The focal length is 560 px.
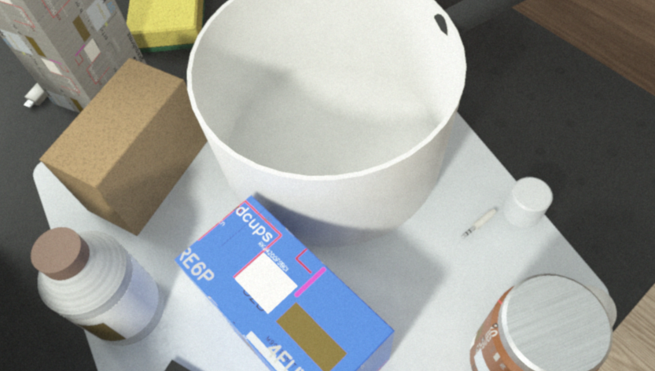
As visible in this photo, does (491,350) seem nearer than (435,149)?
Yes

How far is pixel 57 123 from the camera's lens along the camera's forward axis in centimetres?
53.7

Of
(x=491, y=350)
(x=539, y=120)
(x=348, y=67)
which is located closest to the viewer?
(x=491, y=350)

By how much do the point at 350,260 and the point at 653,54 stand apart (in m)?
0.50

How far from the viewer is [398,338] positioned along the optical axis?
419 millimetres

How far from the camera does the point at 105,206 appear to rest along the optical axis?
43.4 cm

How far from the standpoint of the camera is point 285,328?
0.34 m

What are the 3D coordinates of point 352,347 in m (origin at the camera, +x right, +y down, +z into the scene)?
(0.015, 0.097, 0.337)

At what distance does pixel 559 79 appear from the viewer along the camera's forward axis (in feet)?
1.74

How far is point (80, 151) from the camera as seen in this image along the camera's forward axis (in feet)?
1.36

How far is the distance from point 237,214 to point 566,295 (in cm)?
21.3

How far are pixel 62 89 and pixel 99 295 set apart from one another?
0.24m

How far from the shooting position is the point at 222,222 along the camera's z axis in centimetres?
38.3

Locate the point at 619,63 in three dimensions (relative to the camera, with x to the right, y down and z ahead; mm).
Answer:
(381, -160, 736)

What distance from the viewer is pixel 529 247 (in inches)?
17.65

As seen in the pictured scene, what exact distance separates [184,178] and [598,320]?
1.124ft

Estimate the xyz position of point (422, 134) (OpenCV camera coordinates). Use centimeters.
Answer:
(8.5, -4.6, 50.2)

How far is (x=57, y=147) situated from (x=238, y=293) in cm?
18.4

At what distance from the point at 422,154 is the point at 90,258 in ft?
0.73

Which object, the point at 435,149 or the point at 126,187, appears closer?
the point at 435,149

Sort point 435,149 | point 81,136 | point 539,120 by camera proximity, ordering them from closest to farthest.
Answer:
point 435,149
point 81,136
point 539,120

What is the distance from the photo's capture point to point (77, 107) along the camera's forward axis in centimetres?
53.1
